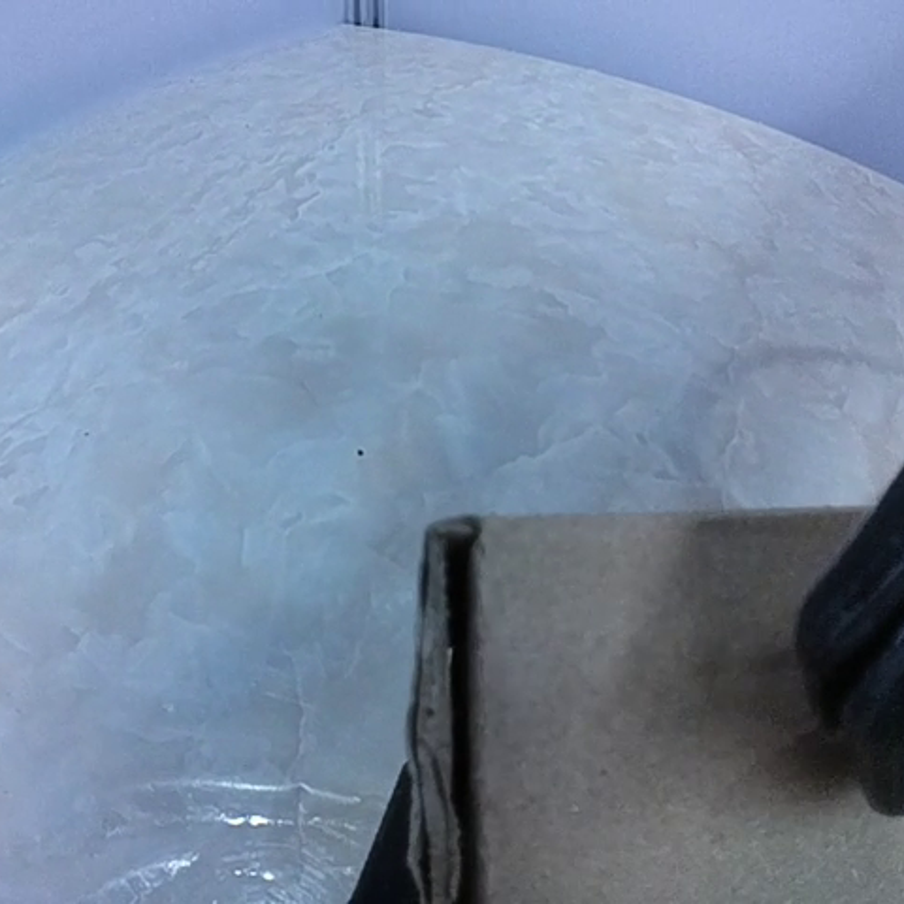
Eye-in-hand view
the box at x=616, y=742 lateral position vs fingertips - right by 1.7 cm
